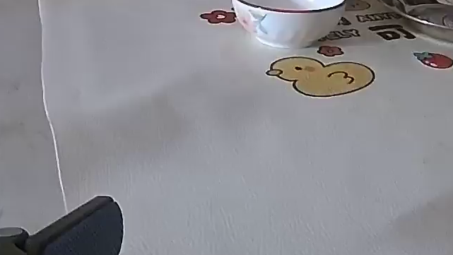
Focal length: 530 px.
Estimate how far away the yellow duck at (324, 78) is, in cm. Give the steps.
Physical size ≈ 7.0 cm
Edges: (267, 71), (369, 84)
Size in the image = √((369 − 267)² + (84 − 71)²) = 103 px
Depth = focal length × physical size / size in the image = 530 × 7.0 / 103 = 36.0 cm
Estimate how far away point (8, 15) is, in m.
0.50
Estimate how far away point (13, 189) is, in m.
0.58
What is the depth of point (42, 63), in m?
0.36
